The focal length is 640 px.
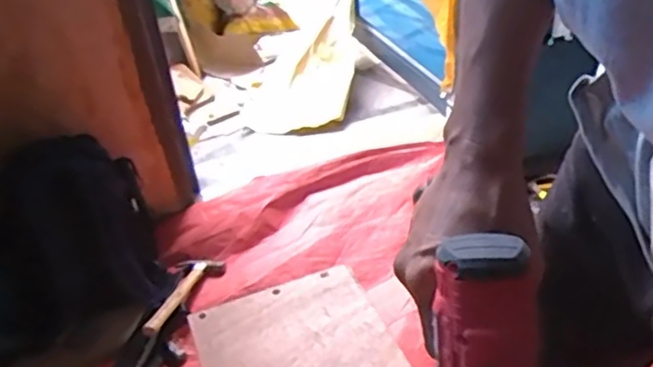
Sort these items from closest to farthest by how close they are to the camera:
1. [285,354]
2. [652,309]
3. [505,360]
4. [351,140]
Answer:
[505,360] < [652,309] < [285,354] < [351,140]

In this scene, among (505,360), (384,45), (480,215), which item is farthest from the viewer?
(384,45)

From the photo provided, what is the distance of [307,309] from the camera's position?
694 millimetres

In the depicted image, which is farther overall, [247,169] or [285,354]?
[247,169]

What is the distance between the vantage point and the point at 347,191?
1811 mm

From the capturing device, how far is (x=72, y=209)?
1533mm

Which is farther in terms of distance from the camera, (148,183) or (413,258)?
(148,183)

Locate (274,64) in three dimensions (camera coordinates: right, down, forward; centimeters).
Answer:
(-22.0, -50.5, 273.4)

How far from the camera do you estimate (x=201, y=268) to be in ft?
5.43

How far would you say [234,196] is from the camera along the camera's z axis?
180.5cm

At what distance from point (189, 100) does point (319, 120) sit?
1.707 ft

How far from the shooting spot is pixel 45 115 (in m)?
1.55

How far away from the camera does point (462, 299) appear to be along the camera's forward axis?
1.057 feet

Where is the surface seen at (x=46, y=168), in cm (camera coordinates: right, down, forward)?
(-64.1, -3.5, 147.1)

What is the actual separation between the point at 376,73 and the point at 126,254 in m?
1.32

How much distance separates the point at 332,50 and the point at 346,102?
0.772ft

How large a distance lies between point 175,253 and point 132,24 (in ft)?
1.97

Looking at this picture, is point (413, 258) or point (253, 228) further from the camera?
point (253, 228)

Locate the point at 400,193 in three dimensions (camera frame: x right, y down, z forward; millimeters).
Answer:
(207, 27, 1799)

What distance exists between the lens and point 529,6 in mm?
388

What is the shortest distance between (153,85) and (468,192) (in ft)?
4.48

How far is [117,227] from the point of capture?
5.435ft

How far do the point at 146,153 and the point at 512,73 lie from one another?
4.651 feet
